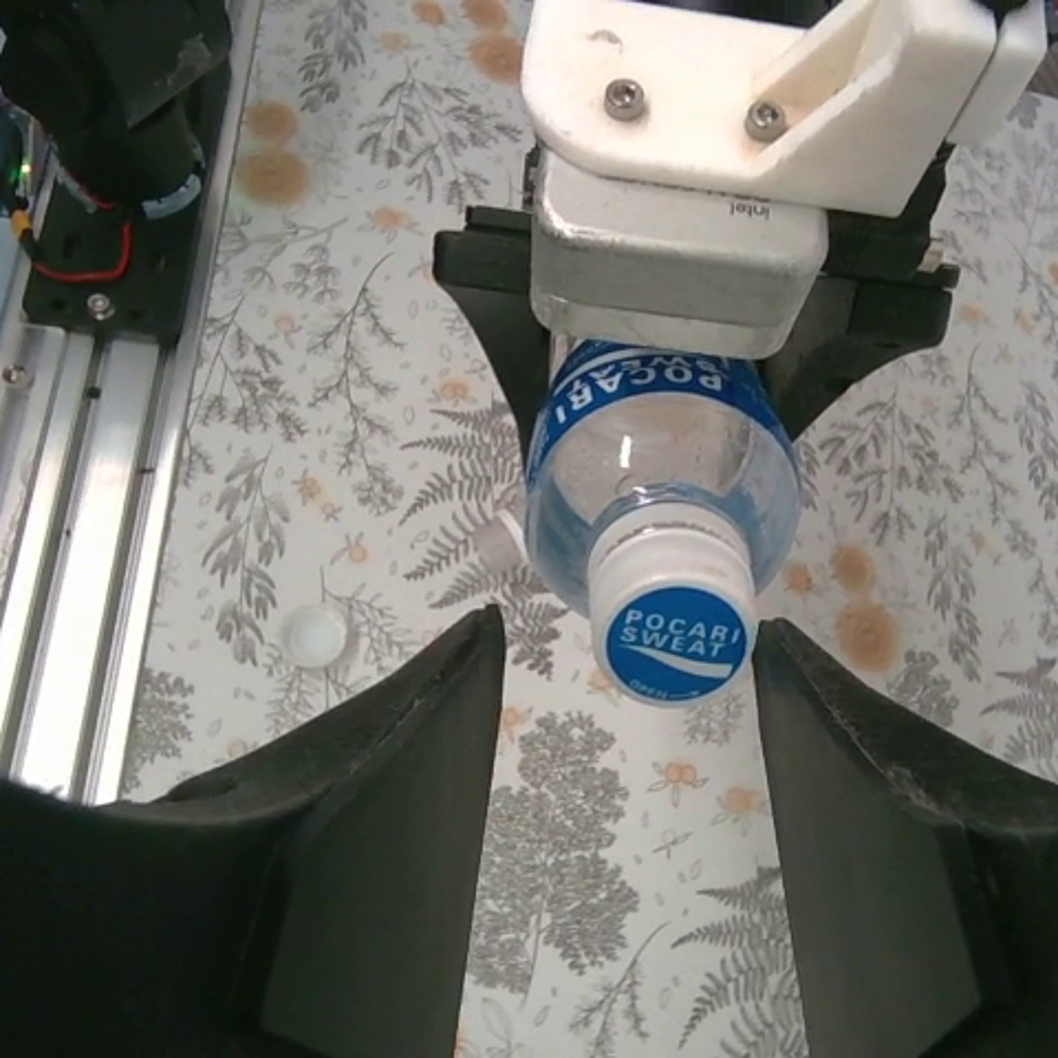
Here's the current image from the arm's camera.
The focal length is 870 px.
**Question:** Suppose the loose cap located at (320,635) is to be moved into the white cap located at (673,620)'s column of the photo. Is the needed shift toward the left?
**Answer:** No

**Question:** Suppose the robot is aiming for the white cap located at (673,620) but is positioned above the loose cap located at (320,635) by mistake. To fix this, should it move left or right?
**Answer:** Right

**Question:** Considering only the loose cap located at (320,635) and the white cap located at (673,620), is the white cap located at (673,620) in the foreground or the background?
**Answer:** The foreground

